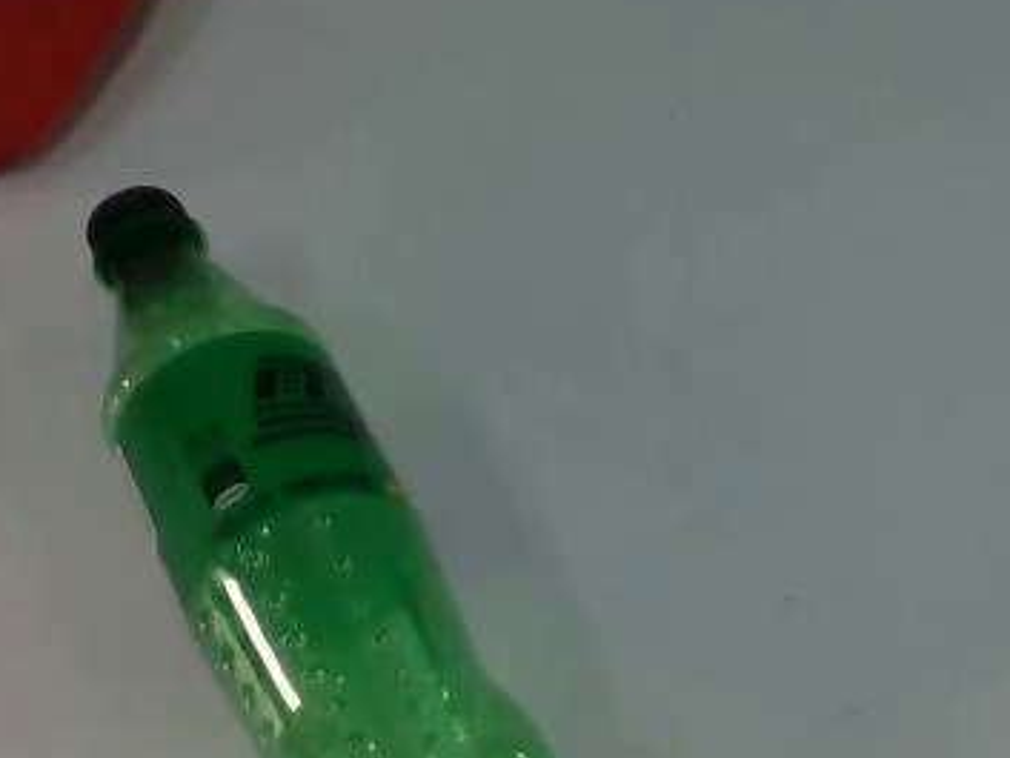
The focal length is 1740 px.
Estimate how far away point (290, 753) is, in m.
0.379
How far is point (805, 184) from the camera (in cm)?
56.0
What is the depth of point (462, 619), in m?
0.458
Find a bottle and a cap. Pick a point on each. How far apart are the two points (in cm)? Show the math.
Bottle: at (321, 616), depth: about 39.1 cm
Cap: at (138, 221), depth: about 49.3 cm
Difference across the image: about 12.3 cm
Depth difference = 49.3 - 39.1 = 10.2 cm
Distance = sqrt(difference across the image^2 + depth difference^2) = sqrt(12.3^2 + 10.2^2) = 16.0 cm
